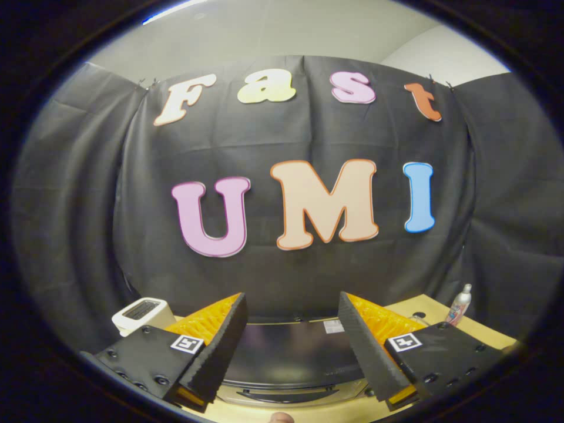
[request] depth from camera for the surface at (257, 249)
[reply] roughly 60.9 cm
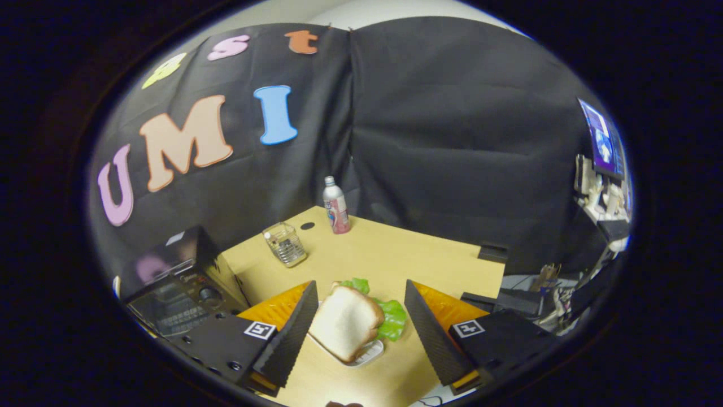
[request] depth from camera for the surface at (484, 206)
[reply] roughly 67.2 cm
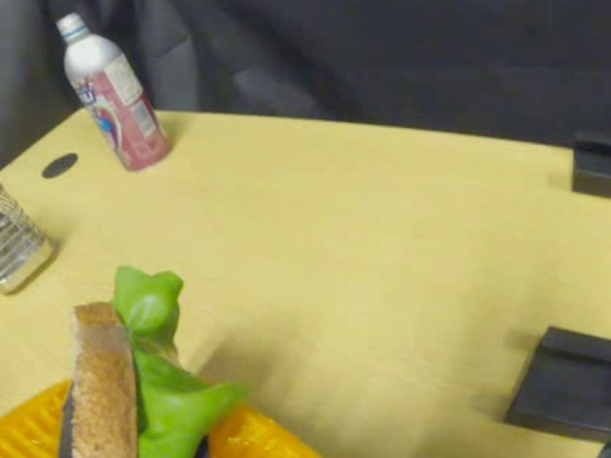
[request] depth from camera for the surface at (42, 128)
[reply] roughly 63.9 cm
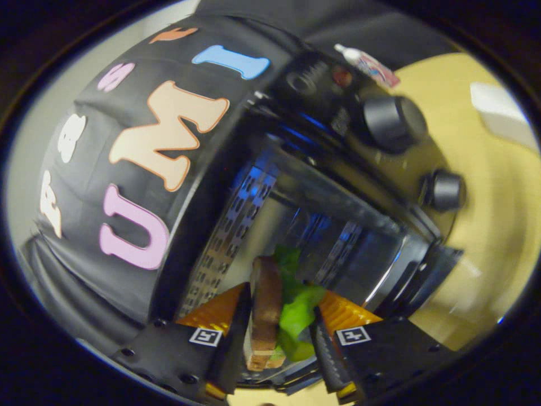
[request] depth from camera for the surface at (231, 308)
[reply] roughly 9.2 cm
